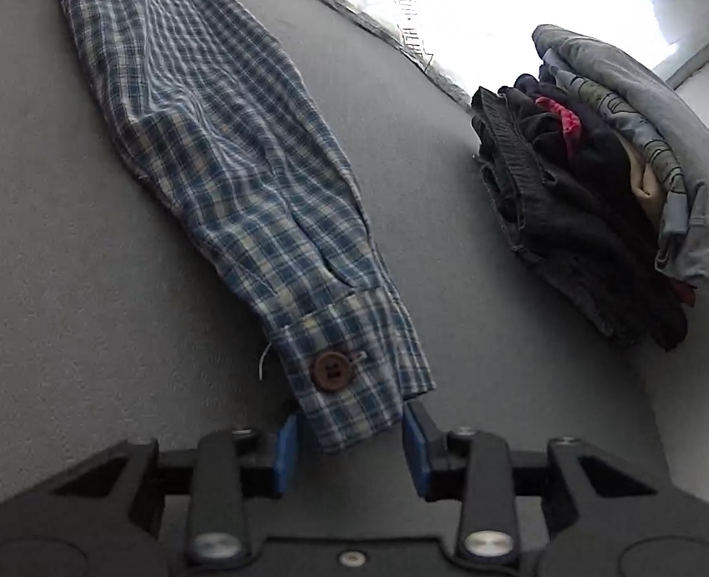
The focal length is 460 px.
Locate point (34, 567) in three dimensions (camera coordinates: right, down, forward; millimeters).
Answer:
(-41, 36, 41)

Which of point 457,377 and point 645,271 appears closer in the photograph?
point 457,377

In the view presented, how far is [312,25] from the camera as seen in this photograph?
0.443 m

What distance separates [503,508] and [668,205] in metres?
0.341

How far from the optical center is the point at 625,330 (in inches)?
18.87

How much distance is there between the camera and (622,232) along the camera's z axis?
358 millimetres

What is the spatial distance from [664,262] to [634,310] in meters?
0.108

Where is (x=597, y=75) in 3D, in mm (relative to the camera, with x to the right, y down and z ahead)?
(233, -206, 369)

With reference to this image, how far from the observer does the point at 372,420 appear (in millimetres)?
137

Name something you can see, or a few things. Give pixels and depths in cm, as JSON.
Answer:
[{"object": "brown button", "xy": [332, 371], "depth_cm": 13.8}, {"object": "table", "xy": [5, 238], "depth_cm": 12.2}]

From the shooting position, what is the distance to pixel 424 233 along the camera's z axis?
318 mm

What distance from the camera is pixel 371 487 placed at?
167 mm

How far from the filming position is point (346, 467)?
16.6cm

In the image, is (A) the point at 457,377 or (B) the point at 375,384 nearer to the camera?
(B) the point at 375,384

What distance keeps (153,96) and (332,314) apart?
0.140 m

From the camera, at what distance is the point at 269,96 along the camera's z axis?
0.227 m

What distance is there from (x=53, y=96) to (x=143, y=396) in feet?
0.475

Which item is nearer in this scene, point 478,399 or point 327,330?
point 327,330
